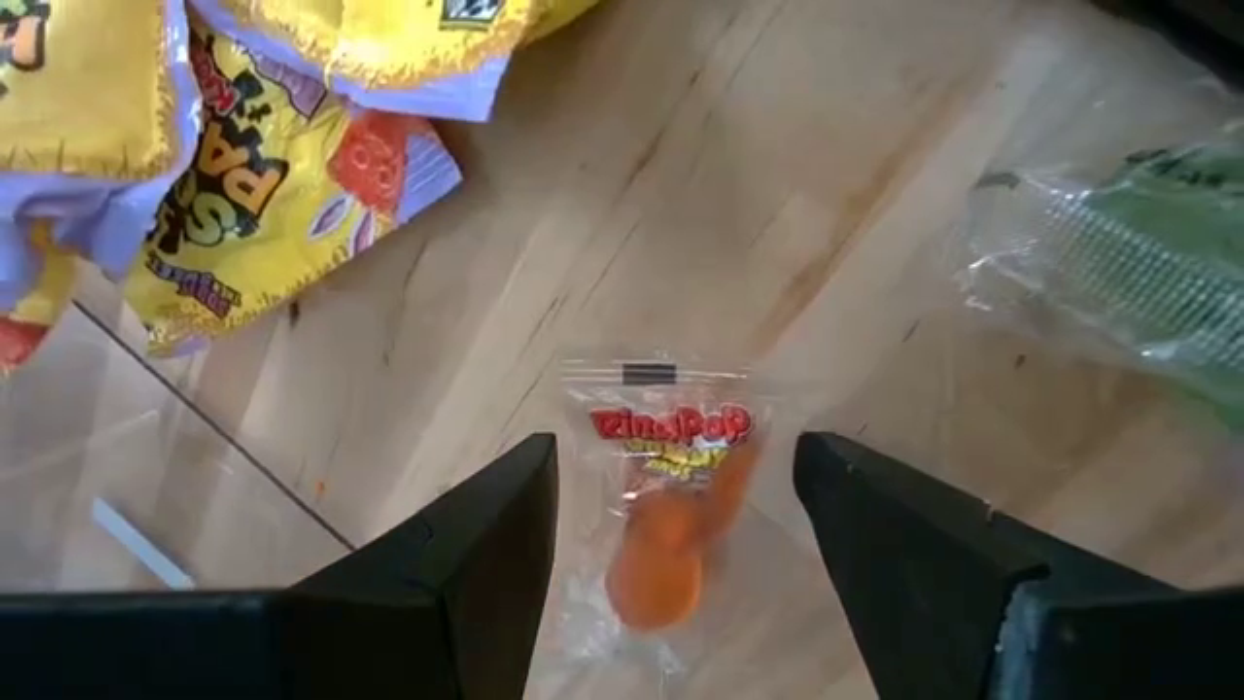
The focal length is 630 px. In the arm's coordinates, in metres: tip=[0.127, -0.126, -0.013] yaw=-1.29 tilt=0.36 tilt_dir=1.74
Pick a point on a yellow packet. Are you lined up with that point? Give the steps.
Yellow packet: at (317, 172)
Where the gripper would land: (705, 440)
Error right in the picture ≈ -0.075 m
Error up in the picture ≈ 0.047 m
Picture right, in the arm's axes = (cos(yaw), sin(yaw)) = (cos(-1.29), sin(-1.29)) = (0.277, -0.961)
Picture up, in the arm's axes = (-sin(yaw), cos(yaw)) = (0.961, 0.277)
Move = error right × picture right + error up × picture up = -0.075 × (0.277, -0.961) + 0.047 × (0.961, 0.277) = (0.024, 0.085) m
New position = tip + move = (0.127, -0.126) + (0.024, 0.085) = (0.151, -0.041) m
Length of the move = √(0.024² + 0.085²) = 0.088 m
Lined up (within 0.02 m)? 0.088 ≥ 0.02, so no
